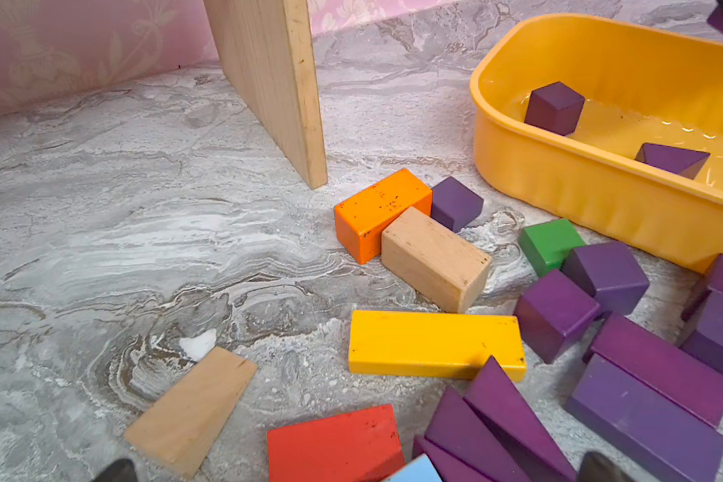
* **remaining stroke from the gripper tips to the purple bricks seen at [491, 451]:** 62 mm
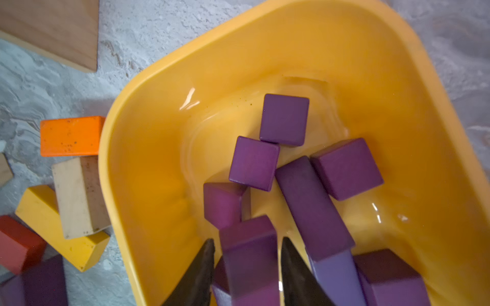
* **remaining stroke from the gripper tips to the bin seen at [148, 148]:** 42 mm
